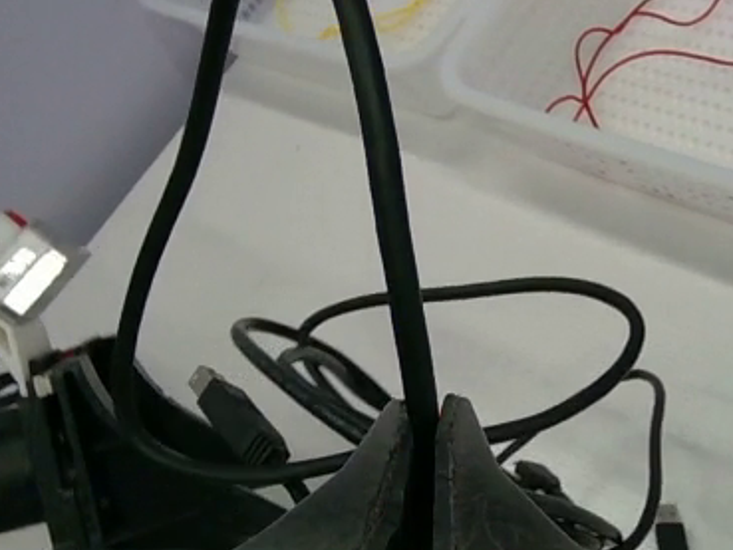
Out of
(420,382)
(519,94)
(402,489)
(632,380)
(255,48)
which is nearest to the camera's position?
(402,489)

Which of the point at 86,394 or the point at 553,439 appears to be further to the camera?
the point at 553,439

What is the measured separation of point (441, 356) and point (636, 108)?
231 mm

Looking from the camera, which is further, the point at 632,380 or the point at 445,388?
the point at 445,388

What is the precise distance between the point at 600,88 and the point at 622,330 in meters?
0.20

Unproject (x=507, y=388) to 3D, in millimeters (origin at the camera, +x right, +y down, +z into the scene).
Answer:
(91, 73, 500)

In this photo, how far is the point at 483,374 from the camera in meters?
0.51

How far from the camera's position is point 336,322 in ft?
1.93

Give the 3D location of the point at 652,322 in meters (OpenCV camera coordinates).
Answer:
(0.180, 0.030, 0.478)

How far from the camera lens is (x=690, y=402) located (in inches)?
17.43

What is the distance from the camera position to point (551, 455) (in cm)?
46.4

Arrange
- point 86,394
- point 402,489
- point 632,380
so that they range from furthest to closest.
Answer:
point 632,380
point 86,394
point 402,489

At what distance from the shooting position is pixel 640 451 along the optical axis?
441mm

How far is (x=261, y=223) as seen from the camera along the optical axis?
67.4cm

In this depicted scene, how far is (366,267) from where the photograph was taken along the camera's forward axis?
60.1 centimetres

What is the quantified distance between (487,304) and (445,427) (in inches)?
16.60

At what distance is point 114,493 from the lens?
1.102 ft

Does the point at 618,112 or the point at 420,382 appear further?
the point at 618,112

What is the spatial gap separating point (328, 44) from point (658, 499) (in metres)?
0.39

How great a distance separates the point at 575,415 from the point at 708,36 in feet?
1.01

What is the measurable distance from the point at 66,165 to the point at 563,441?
53.6 centimetres

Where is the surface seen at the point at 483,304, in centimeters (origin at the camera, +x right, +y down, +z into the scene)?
(8.2, 2.1, 54.0)

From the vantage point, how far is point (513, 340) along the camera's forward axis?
51.6 cm
